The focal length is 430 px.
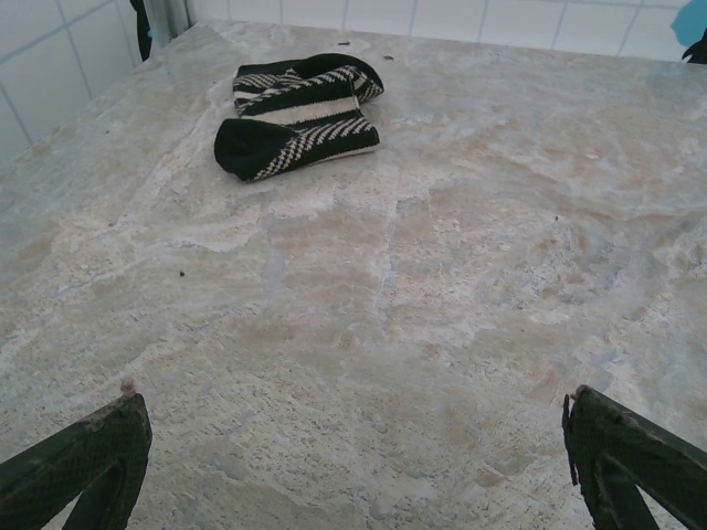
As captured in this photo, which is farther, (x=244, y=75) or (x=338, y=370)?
(x=244, y=75)

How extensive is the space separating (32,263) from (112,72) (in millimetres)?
301

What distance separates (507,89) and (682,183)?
151mm

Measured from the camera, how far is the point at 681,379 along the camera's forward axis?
0.164 meters

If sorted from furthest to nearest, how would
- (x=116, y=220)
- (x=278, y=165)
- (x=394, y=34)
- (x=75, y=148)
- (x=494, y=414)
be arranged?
1. (x=394, y=34)
2. (x=75, y=148)
3. (x=278, y=165)
4. (x=116, y=220)
5. (x=494, y=414)

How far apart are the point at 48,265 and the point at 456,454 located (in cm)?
19.0

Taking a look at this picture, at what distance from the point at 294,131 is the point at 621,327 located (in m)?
0.193

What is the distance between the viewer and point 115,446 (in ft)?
0.271

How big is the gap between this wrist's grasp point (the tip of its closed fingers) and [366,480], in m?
0.051

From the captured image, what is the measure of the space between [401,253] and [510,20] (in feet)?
1.253

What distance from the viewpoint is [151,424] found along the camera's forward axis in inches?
5.67

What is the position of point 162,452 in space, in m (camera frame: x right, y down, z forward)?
(-0.061, 0.059, 0.138)

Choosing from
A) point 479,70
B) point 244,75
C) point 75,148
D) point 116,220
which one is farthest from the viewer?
point 479,70

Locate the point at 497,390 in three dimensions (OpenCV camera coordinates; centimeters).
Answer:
(5.3, 4.5, 15.8)

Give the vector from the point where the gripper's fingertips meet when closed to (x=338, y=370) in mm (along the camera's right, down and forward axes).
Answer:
(-6, 6, 66)

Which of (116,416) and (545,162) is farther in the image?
(545,162)

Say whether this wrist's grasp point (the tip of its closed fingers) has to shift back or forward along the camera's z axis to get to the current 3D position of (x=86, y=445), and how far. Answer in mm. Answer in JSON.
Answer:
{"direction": "back", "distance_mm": 21}

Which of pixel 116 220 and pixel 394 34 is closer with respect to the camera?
pixel 116 220

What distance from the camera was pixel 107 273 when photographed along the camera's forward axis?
19.2cm

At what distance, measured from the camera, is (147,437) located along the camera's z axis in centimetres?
9.5

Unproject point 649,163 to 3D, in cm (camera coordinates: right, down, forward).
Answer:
(19.3, -6.7, 27.8)

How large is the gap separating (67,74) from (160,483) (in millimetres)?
371

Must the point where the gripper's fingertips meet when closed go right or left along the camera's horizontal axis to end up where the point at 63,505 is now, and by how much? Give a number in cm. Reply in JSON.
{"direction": "left", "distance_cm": 4.8}

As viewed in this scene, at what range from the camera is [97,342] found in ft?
0.544

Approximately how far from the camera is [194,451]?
0.138 metres

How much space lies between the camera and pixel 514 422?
0.491 feet

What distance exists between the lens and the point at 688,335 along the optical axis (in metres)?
0.180
